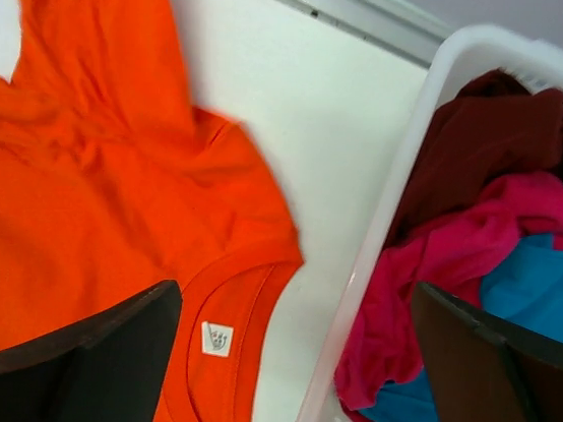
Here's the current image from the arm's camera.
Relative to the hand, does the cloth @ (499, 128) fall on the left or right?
right
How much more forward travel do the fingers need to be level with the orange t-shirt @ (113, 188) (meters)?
0.171
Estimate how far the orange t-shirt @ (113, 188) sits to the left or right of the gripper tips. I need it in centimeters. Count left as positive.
15.7
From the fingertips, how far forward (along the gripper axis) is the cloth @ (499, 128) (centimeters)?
13.9
